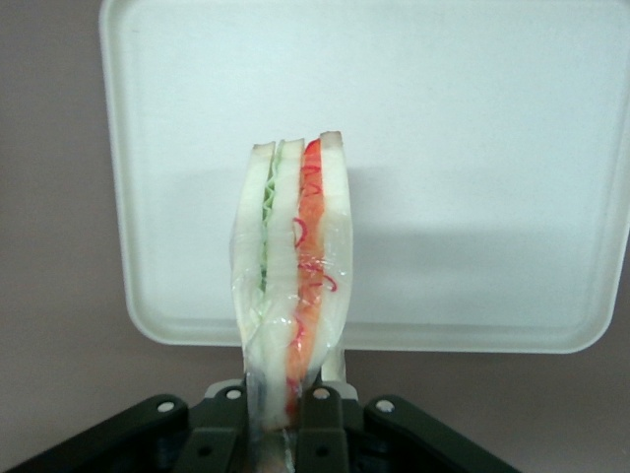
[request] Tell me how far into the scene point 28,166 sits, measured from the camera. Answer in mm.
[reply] 291 mm
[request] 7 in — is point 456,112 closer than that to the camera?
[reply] no
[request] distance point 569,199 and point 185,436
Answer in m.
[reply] 0.299 m
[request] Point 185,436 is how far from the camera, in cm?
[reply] 10.5 cm
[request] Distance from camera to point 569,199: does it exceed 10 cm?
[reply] yes
